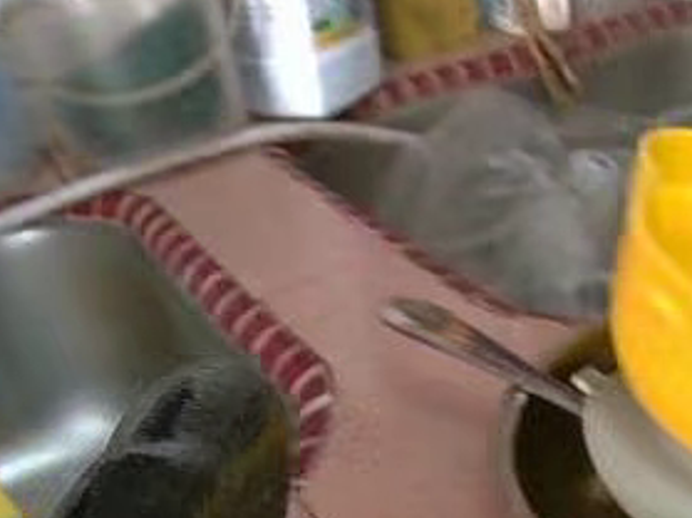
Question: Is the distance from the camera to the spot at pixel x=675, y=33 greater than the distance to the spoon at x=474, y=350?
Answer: Yes

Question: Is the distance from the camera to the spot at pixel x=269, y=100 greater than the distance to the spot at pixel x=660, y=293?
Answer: Yes

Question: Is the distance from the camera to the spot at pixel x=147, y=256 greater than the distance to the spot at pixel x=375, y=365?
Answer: Yes

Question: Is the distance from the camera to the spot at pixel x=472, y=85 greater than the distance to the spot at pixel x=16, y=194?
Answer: Yes

